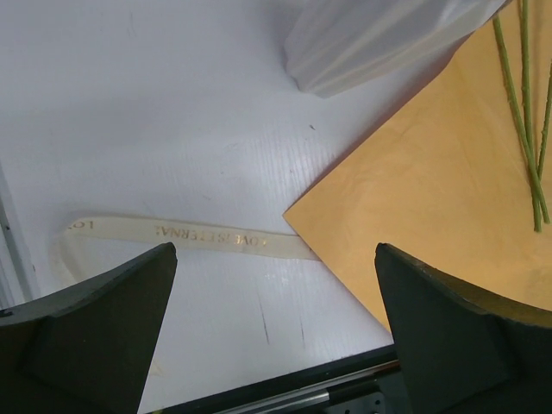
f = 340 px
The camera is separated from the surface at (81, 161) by 314 millimetres.
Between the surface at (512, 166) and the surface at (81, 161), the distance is 476 millimetres.
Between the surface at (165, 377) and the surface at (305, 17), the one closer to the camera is the surface at (305, 17).
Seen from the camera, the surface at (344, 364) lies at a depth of 403 millimetres.
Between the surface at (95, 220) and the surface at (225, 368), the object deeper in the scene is the surface at (225, 368).
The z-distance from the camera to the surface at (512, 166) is 404 millimetres.
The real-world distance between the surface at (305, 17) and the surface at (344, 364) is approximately 367 millimetres.
